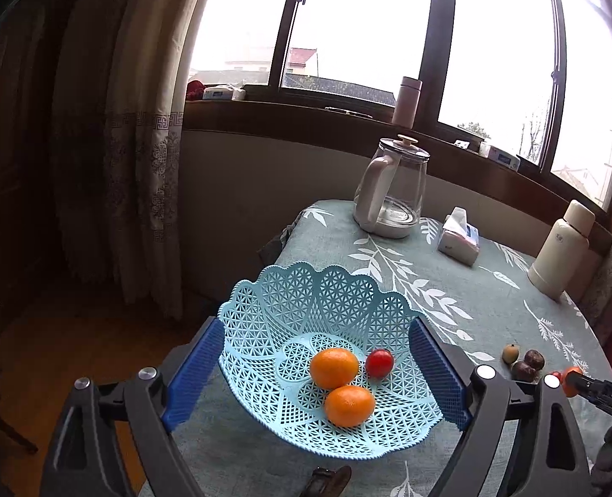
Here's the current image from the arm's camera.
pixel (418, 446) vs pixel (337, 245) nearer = Pixel (418, 446)
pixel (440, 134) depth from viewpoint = 0.75 metres
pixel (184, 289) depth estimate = 1.17 metres
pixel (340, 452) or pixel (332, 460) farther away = Pixel (332, 460)
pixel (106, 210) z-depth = 0.86 metres
